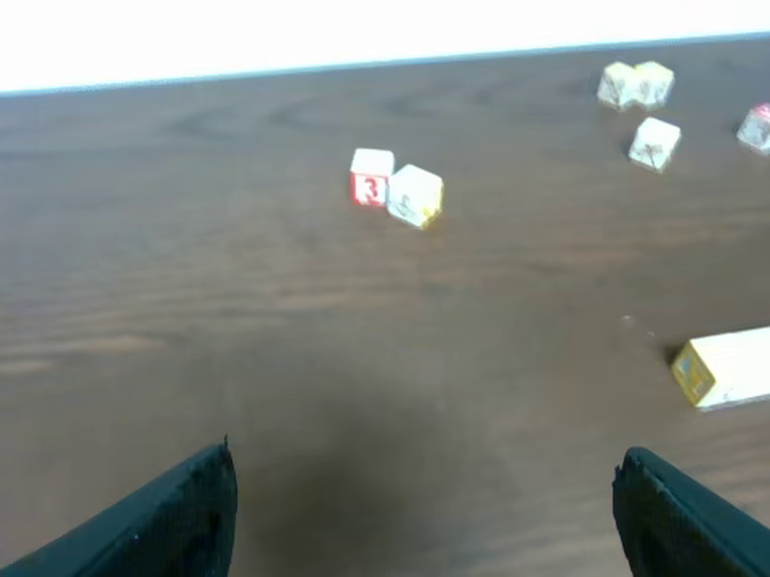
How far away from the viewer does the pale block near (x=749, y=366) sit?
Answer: 28.9 cm
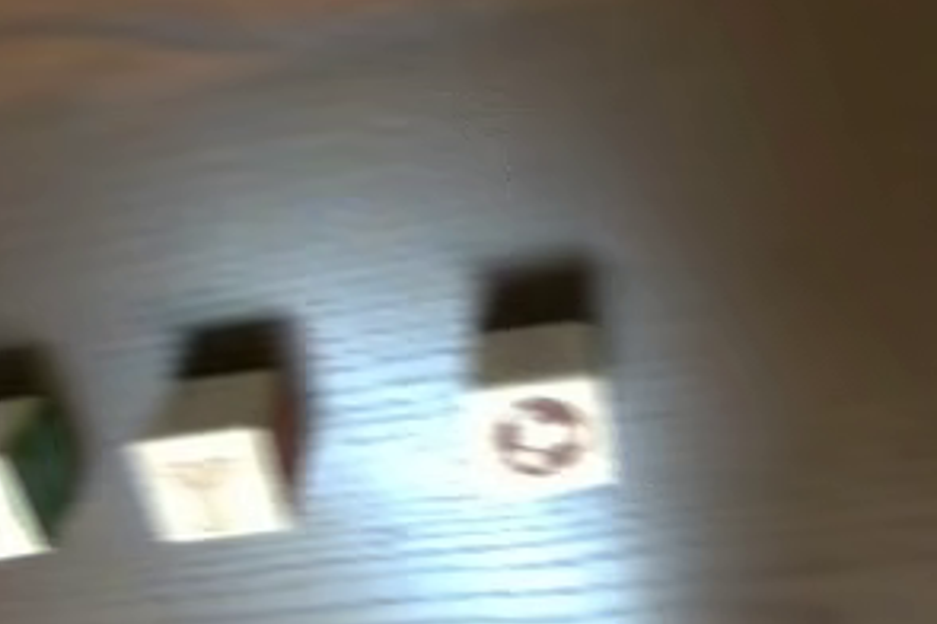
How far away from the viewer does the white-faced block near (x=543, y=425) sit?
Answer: 23.3 cm
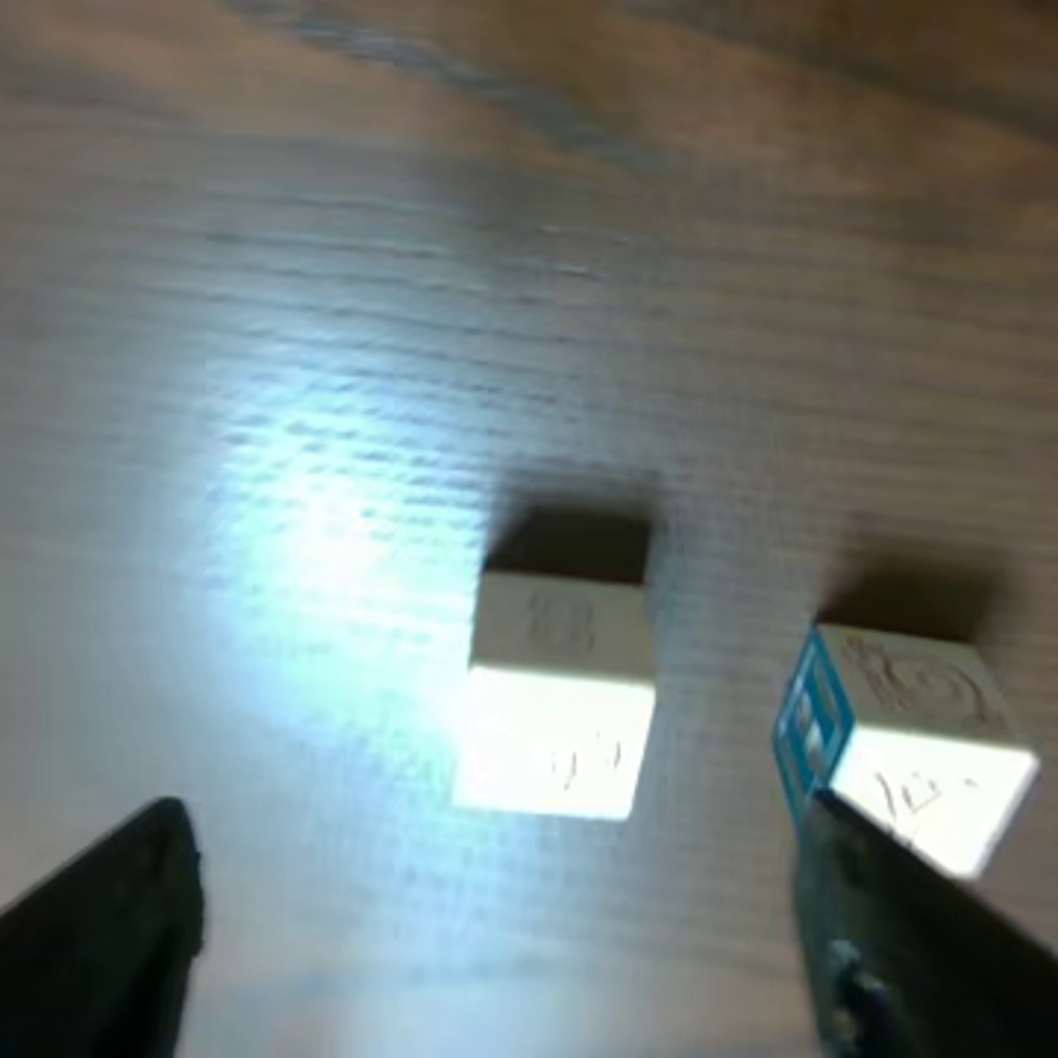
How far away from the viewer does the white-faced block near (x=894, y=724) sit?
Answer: 15.3 cm
